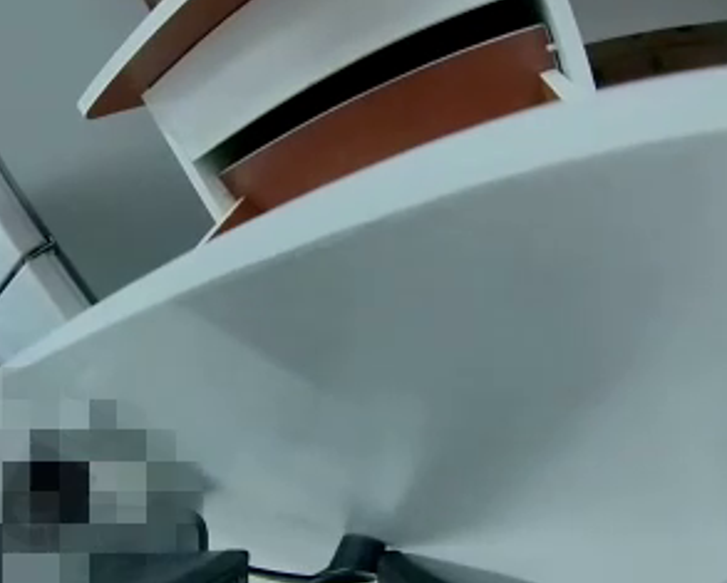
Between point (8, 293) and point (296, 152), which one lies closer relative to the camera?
point (296, 152)

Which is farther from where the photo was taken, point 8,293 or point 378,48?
point 8,293

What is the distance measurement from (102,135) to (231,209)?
406mm

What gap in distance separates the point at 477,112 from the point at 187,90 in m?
0.230

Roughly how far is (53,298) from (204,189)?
291 mm

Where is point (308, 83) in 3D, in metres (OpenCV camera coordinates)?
(-0.037, -0.155, 0.268)

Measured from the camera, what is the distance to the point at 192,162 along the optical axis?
1.071 ft

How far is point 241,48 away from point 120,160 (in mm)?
415

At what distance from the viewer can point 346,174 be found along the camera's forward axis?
1.061 feet

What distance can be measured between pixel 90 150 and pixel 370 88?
0.499 metres

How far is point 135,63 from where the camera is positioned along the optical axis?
235mm

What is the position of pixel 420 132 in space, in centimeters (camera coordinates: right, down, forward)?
(4.4, -12.1, 28.8)

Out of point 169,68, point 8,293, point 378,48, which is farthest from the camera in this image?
point 8,293

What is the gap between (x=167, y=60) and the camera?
0.879 feet

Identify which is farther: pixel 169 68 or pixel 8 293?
pixel 8 293

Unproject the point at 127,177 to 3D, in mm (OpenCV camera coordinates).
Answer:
(-379, -204, 556)

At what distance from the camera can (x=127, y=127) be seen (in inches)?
20.79

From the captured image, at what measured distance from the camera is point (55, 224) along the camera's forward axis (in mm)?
437

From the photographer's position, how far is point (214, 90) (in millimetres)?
286

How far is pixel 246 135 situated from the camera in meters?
0.329

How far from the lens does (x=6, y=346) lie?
1.804 feet

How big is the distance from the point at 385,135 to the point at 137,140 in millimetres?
458

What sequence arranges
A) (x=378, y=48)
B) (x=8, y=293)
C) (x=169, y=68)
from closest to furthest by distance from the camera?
(x=378, y=48) < (x=169, y=68) < (x=8, y=293)
